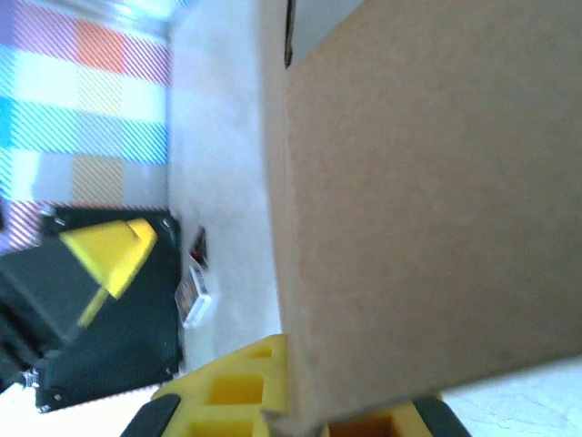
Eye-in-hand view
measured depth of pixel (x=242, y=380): 72 millimeters.
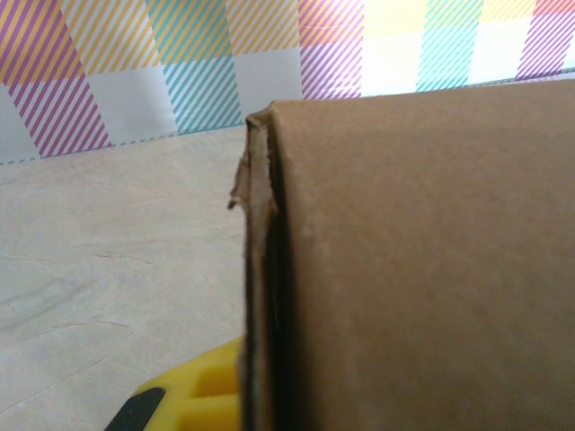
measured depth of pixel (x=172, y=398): 61 millimeters.
